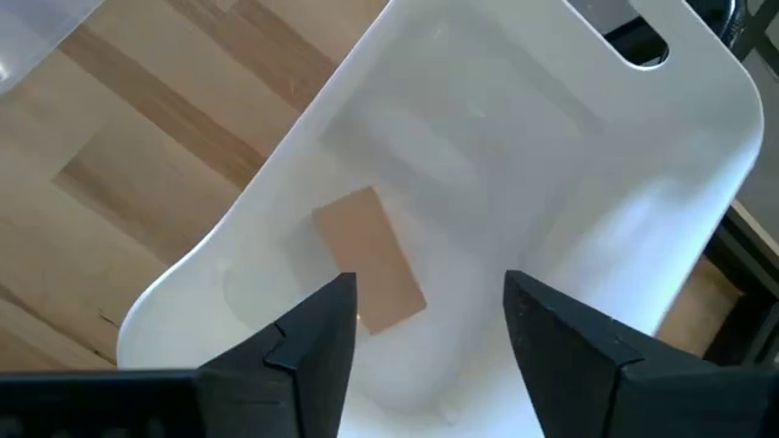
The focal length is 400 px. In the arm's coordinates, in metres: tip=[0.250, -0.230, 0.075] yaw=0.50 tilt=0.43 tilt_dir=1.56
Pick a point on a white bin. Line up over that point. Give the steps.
White bin: pixel (553, 158)
Spot straight below the gripper: (380, 261)
Offset right in the image ≈ 0.094 m
Offset up in the image ≈ 0.053 m
Image right, in the arm's axes = (cos(yaw), sin(yaw)) = (cos(0.50), sin(0.50)) = (0.878, 0.479)
Image up, in the arm's axes = (-sin(yaw), cos(yaw)) = (-0.479, 0.878)
Move = offset right * image right + offset up * image up = 0.094 * (0.878, 0.479) + 0.053 * (-0.479, 0.878) = (0.057, 0.092) m
New position = tip + move = (0.250, -0.230) + (0.057, 0.092) = (0.307, -0.138) m
Length of the move = sqrt(0.057^2 + 0.092^2) = 0.108 m
Lined up before moving (within 0.02 m)? 0.108 >= 0.02, so no
